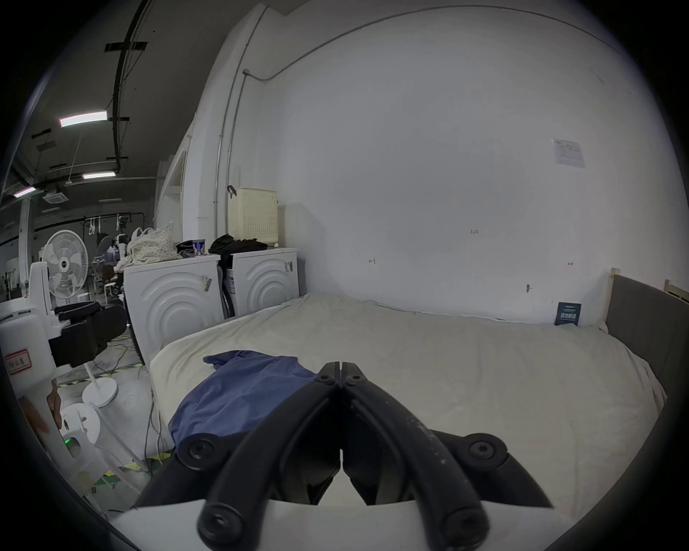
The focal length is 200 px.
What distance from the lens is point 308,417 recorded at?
0.062 m

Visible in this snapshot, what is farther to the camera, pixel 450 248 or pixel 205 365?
pixel 450 248

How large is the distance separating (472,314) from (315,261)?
119.7cm

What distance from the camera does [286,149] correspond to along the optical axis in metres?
1.658

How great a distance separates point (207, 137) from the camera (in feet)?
4.811

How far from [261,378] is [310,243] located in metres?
1.276

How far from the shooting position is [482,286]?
37.94 inches

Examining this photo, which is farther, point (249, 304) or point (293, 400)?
point (249, 304)

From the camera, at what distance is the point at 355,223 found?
1.374 m

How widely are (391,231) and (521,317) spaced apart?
37.31 inches

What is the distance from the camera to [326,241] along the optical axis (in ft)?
5.055

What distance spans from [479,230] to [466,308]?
0.444 metres

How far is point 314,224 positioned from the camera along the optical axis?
5.194 ft

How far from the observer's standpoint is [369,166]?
1242 mm

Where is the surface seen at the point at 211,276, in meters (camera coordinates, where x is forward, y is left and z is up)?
(1.002, 0.759, -0.001)

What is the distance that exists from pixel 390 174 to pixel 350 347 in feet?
3.449

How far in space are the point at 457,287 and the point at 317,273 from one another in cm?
105.0

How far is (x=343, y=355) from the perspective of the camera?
2.145ft

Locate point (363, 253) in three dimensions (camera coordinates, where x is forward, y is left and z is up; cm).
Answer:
(137.3, -12.8, 15.5)

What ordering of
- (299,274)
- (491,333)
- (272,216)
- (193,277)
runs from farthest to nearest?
(299,274)
(272,216)
(193,277)
(491,333)

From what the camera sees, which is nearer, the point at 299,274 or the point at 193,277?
the point at 193,277

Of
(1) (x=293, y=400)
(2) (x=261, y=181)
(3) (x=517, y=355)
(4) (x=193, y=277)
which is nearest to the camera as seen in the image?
(1) (x=293, y=400)

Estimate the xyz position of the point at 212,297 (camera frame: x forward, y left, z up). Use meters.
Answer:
(1.009, 0.762, -0.125)
